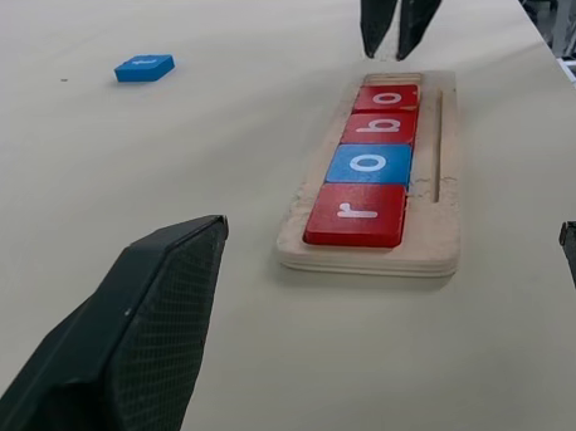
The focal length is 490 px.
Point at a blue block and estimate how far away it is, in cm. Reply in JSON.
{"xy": [357, 163], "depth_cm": 18.8}
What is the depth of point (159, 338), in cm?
6.7
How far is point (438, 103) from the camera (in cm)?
24.1
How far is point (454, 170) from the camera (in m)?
0.188
